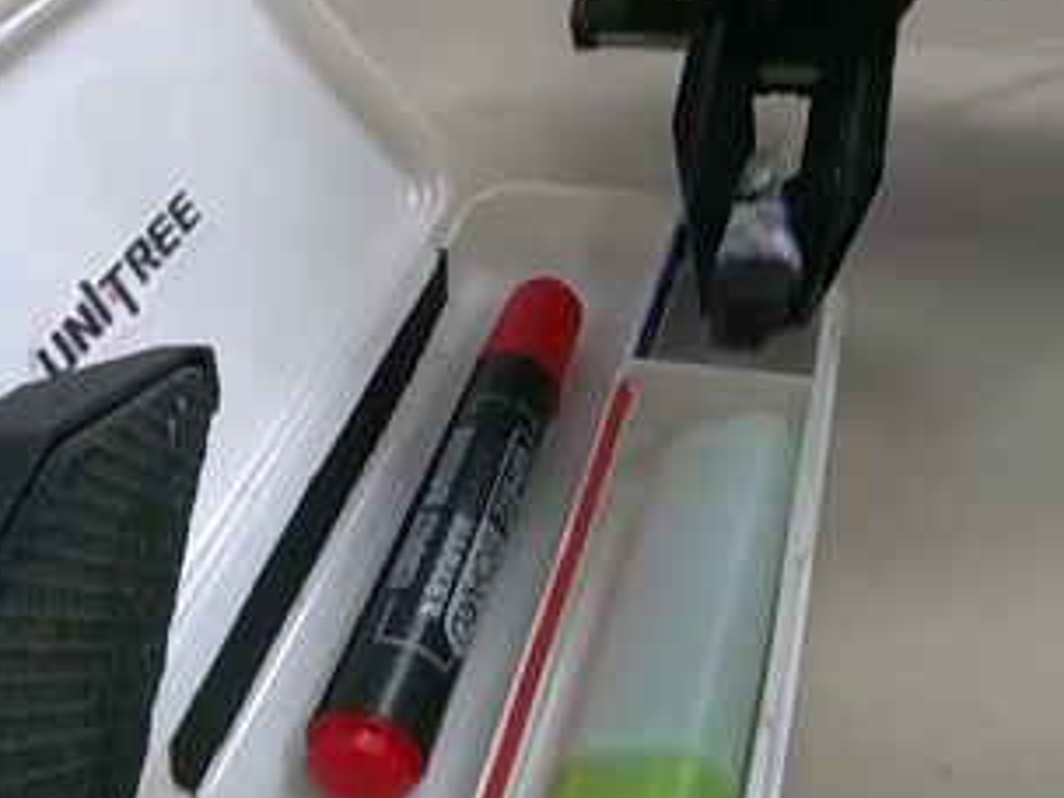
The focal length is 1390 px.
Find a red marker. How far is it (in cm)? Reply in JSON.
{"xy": [372, 726], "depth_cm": 20.2}
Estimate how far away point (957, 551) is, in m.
0.248
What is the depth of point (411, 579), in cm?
22.5
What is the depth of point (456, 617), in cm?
22.5
